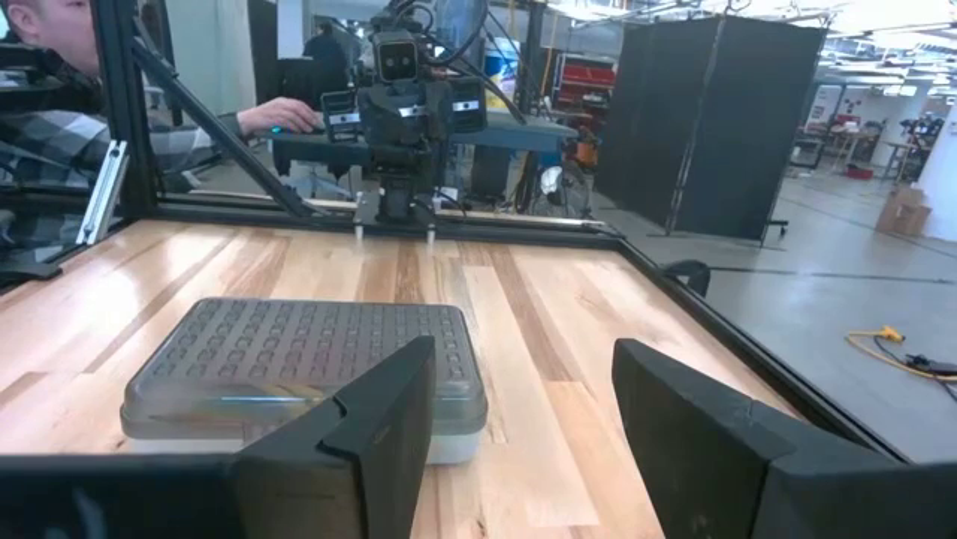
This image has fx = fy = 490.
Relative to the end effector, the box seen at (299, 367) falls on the left.
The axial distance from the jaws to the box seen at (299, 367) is 17 cm.
